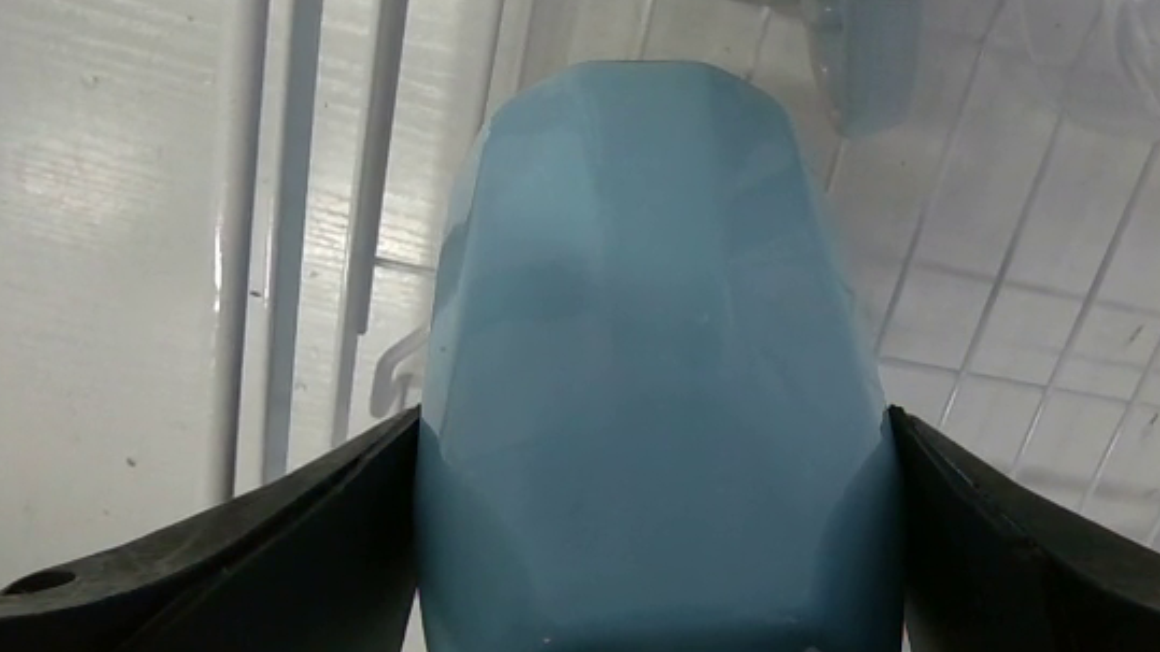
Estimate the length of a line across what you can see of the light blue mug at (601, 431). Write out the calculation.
True size ≈ 6.6 cm
Opposite edges: (422, 431), (885, 431)
Size in the image = 885 - 422 = 463 px
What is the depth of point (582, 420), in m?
0.108
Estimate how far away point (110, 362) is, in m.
0.259
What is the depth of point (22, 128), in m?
0.230
